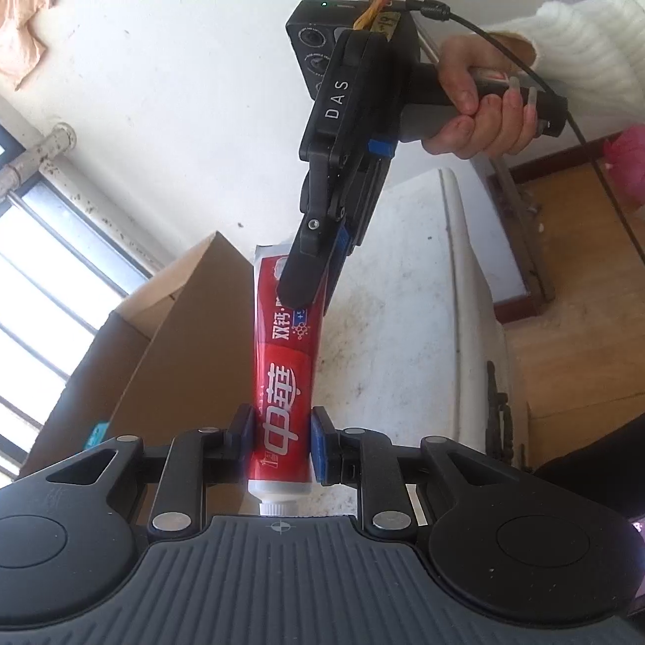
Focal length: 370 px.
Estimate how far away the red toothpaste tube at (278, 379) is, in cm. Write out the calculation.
True span: about 2.0 cm
Edge pixels: (254, 379), (313, 381)
Apparent span = sqrt((313 - 254)^2 + (381 - 379)^2) = 59 px
Depth = focal length * true span / apparent span = 370 * 2.0 / 59 = 12.5 cm
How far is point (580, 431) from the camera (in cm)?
45.9
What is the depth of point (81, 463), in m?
0.075
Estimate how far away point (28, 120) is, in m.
0.649
